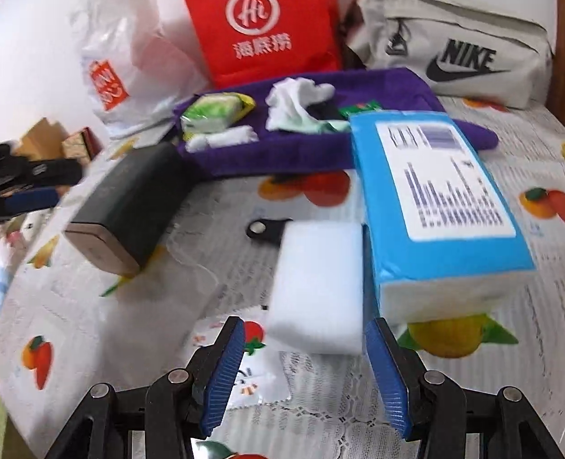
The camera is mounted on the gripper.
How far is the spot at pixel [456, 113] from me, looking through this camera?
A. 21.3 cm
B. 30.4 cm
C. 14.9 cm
B. 30.4 cm
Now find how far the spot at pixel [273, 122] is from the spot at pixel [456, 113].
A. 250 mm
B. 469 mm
A. 250 mm
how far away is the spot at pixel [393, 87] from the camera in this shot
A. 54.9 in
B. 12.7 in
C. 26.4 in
B. 12.7 in
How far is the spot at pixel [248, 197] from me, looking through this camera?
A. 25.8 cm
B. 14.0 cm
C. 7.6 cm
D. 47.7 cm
A. 25.8 cm
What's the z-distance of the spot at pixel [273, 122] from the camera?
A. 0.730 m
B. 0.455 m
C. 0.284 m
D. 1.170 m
C. 0.284 m
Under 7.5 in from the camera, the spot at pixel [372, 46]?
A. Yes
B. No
B. No
